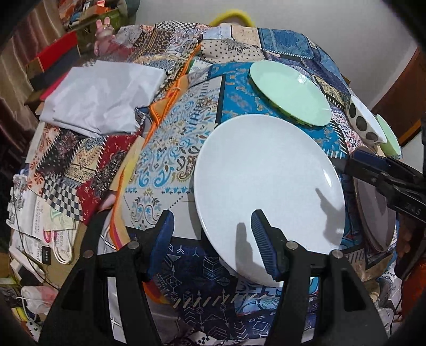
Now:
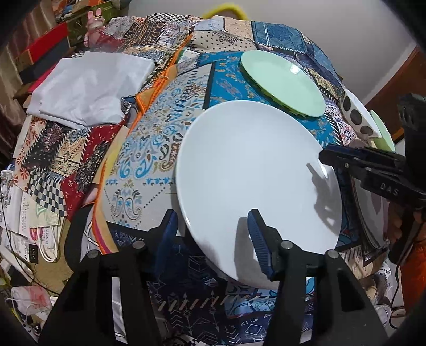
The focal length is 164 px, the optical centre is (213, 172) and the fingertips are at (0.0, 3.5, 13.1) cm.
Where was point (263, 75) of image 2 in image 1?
[271, 87]
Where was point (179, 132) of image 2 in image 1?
[194, 145]
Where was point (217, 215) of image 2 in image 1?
[230, 220]
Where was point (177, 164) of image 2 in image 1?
[194, 175]
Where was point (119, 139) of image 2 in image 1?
[135, 149]
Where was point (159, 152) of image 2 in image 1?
[176, 164]
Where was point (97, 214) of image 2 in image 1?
[115, 219]
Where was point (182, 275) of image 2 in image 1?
[197, 274]
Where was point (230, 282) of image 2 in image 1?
[240, 281]
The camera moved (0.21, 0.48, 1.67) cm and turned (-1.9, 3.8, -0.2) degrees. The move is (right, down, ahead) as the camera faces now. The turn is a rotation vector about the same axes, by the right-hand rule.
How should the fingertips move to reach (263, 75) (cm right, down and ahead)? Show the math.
Same point in image 1: (271, 87)
Lens distortion: too large to triangulate
Depth by eye ≈ 24.2 cm
Right of the camera ≈ 8.7 cm
Down from the camera ≈ -16.9 cm
Offset = (right, down, depth) − fingertips = (8.7, -16.9, 24.2) − (0.0, 3.5, 13.1) = (8.7, -20.4, 11.1) cm
Between the fingers? no
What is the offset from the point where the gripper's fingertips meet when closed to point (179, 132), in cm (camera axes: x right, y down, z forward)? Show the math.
Same point in image 1: (194, 145)
Lens distortion: small
With the camera's turn undone = (194, 145) rotated by (1.9, -3.8, 0.2) degrees = (183, 139)
Shift in y = 139 − 132 = 7 px, too small to triangulate
Depth by eye ≈ 16.7 cm
Right of the camera ≈ -3.7 cm
Down from the camera ≈ -4.2 cm
Offset = (right, down, depth) − fingertips = (-3.7, -4.2, 16.7) − (0.0, 3.5, 13.1) = (-3.7, -7.7, 3.6) cm
Between the fingers? no
